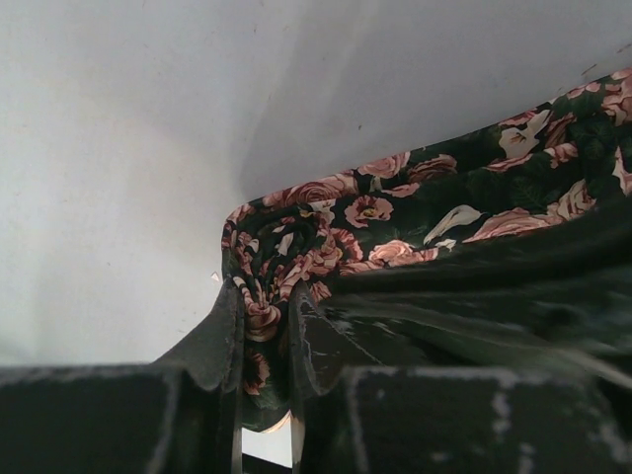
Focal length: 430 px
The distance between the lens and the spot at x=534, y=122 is 6.2 inches.
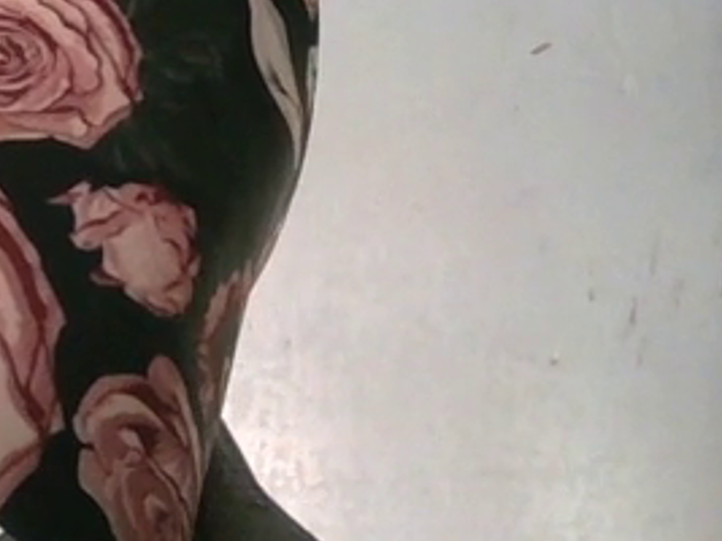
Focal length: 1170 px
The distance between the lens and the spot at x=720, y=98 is 8.1 inches.
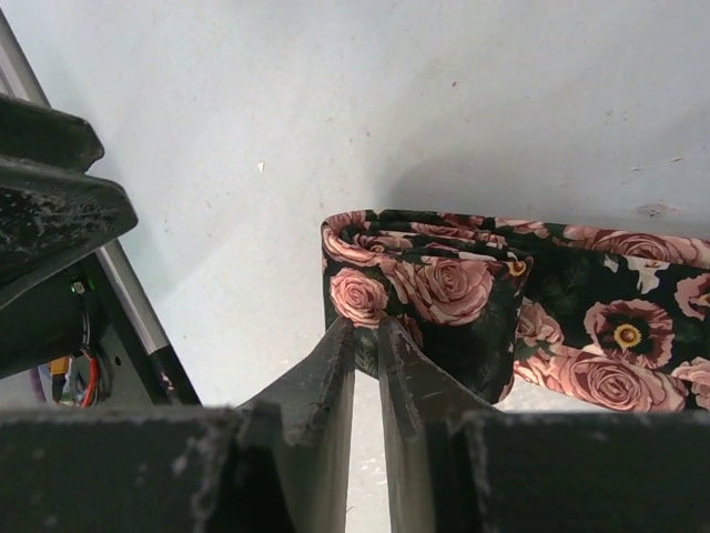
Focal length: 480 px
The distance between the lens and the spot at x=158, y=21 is 9.0 inches.
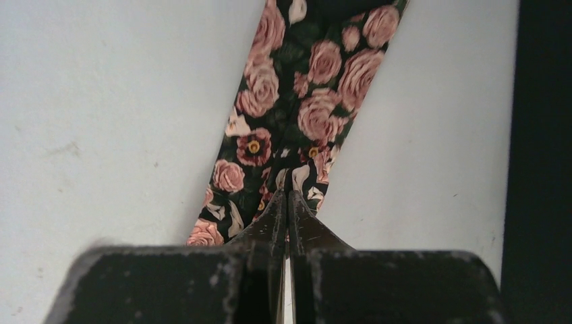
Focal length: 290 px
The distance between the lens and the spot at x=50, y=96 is 6.4 inches.
